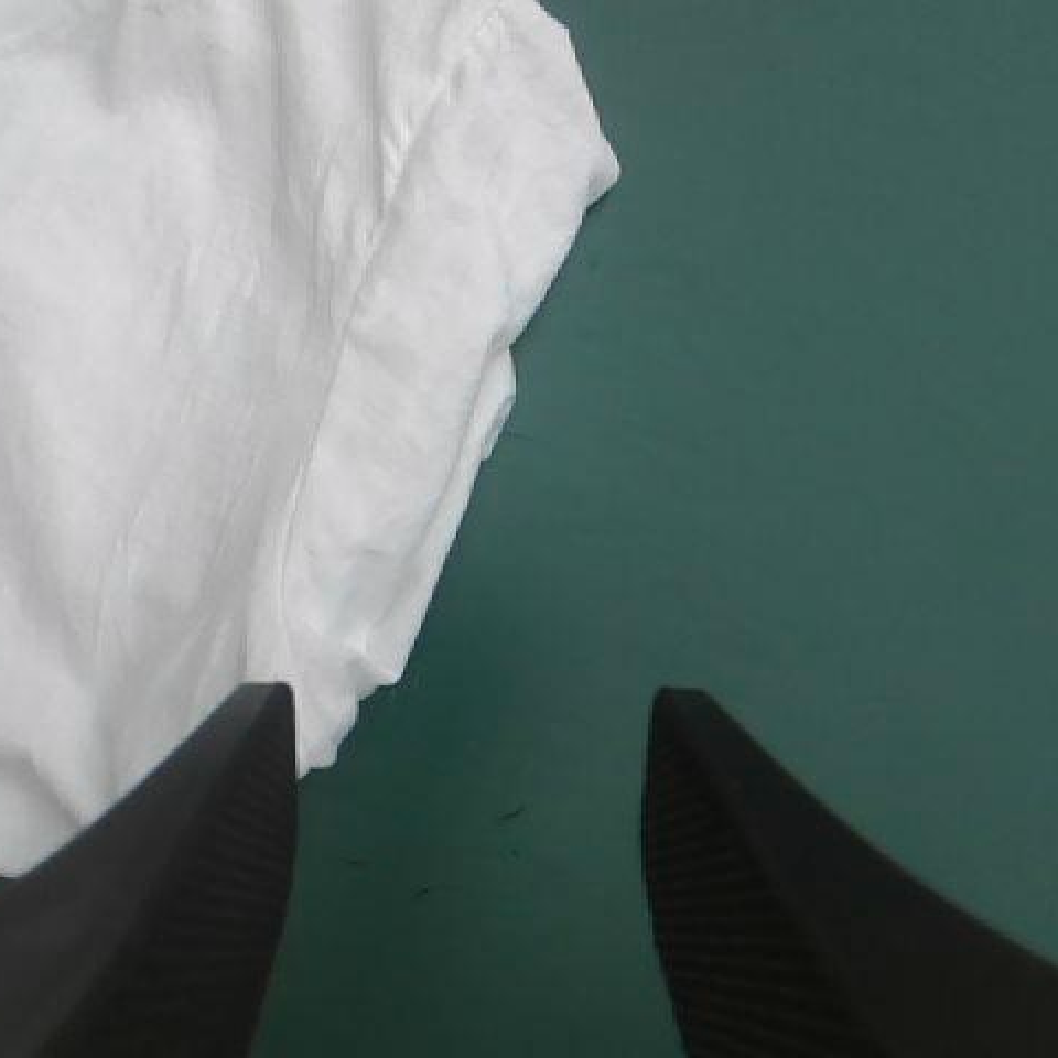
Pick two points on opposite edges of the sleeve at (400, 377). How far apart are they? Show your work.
Physical size ≈ 4.7 cm
Endpoints: (340, 351), (500, 421)
Apparent size = √((500 - 340)² + (421 - 351)²) = 175 px
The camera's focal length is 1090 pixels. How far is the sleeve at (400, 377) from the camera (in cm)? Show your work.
Distance from the camera = focal length × physical size / apparent size = 1090 × 4.7 / 175 = 29.3 cm
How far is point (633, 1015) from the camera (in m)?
0.298
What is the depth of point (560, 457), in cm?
30.7
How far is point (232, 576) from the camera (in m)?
0.285
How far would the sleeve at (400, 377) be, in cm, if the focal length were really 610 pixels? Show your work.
Distance from the camera = focal length × physical size / apparent size = 610 × 4.7 / 175 = 16.4 cm
